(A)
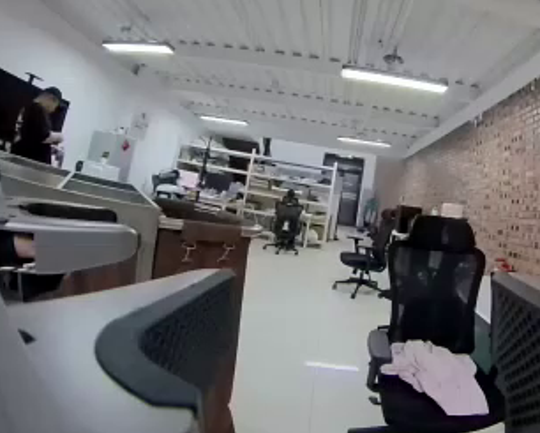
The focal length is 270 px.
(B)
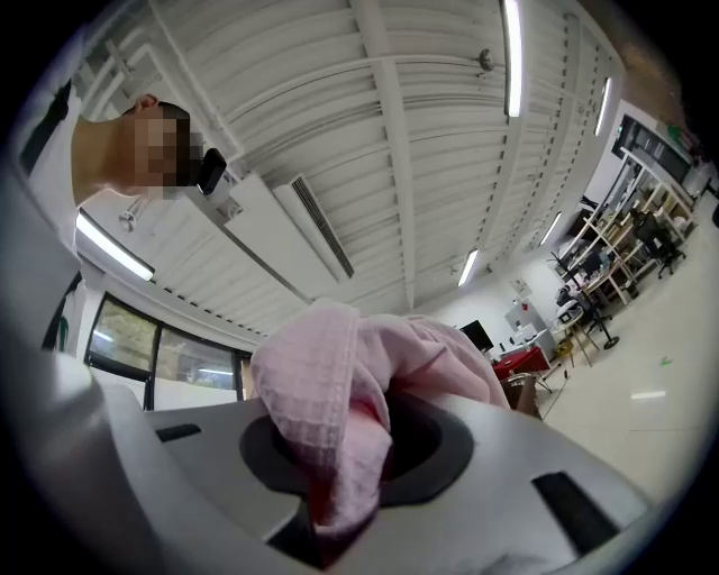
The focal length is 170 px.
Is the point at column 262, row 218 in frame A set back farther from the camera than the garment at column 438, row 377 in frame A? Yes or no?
yes

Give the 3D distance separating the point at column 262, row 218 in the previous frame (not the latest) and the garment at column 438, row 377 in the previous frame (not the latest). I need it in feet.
16.6 ft

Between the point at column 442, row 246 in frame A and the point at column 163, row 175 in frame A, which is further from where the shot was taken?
the point at column 163, row 175 in frame A

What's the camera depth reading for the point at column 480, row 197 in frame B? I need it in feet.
7.1 ft

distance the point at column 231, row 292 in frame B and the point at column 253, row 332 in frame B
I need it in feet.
4.5 ft

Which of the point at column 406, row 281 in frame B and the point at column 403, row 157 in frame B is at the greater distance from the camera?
the point at column 406, row 281 in frame B

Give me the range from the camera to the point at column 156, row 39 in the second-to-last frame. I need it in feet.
11.7 ft

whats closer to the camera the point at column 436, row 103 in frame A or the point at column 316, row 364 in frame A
the point at column 316, row 364 in frame A

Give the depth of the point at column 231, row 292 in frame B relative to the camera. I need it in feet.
7.1 ft

